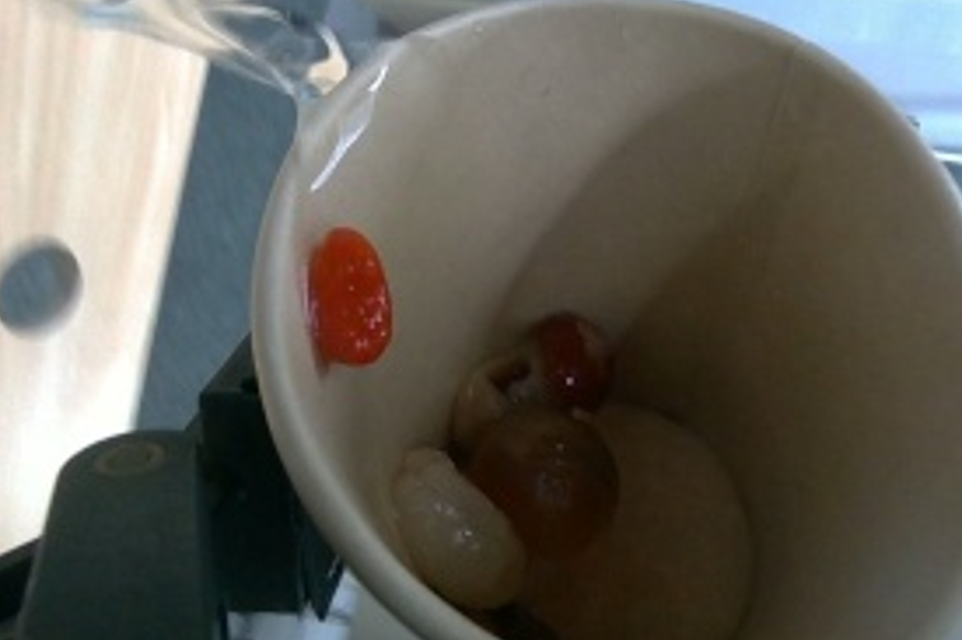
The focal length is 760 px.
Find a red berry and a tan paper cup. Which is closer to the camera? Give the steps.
Red berry: pixel (351, 306), depth ≈ 8.4 cm
Tan paper cup: pixel (617, 159), depth ≈ 11.8 cm
Comparison: 8.4 < 11.8
Closer to the camera: red berry
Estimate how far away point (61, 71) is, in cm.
37.8
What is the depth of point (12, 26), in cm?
34.9
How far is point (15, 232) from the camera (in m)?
0.373
